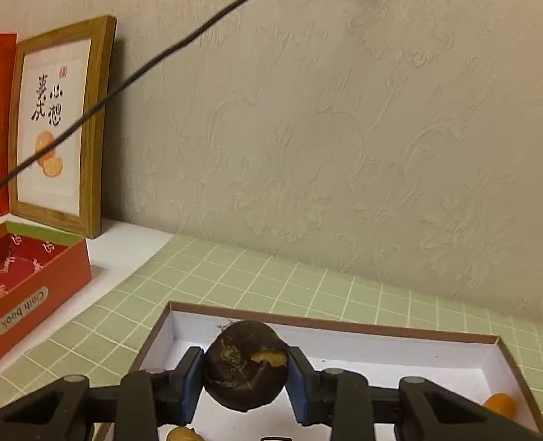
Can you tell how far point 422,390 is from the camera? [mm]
86
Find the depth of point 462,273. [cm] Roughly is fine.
45
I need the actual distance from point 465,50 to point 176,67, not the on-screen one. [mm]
383
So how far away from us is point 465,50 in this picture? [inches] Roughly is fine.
14
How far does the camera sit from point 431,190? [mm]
434
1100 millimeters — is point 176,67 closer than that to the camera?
Yes.
